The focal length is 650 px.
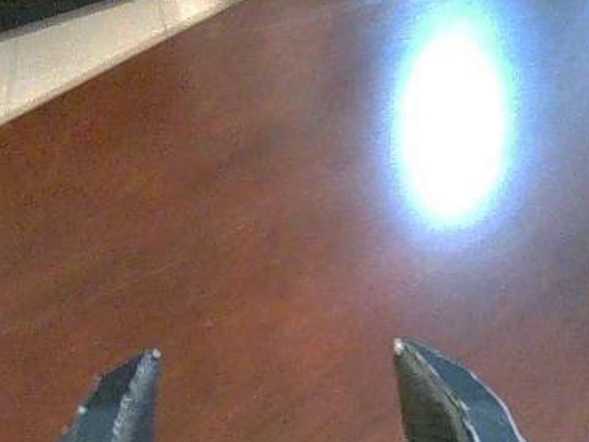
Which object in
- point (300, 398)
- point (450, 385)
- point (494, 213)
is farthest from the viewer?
point (494, 213)

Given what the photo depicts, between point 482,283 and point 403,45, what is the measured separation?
21.0 centimetres

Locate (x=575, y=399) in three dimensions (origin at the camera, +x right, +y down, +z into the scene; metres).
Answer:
(0.096, 0.062, 0.229)

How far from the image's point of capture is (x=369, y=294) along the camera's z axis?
27.9cm

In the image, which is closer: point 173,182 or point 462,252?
point 462,252

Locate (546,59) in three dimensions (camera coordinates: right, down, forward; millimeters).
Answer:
(141, -90, 392)

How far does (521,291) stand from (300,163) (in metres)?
0.138

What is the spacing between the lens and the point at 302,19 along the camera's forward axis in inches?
19.02

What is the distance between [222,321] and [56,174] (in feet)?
0.523

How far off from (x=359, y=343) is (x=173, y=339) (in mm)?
78

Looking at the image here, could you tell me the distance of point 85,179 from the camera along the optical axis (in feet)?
1.185

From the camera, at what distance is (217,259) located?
30.6cm

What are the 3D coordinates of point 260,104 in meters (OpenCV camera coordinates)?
(-0.021, -0.072, 0.407)

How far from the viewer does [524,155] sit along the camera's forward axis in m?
0.332

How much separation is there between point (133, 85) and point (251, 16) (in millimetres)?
112

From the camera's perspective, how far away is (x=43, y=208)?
344 mm

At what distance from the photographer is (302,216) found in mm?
324

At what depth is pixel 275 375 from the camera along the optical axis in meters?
0.252

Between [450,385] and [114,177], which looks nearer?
[450,385]

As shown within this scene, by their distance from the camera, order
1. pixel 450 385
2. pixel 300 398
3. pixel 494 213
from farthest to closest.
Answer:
1. pixel 494 213
2. pixel 300 398
3. pixel 450 385

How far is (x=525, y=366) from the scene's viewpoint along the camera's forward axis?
0.241m

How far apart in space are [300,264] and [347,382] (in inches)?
2.71
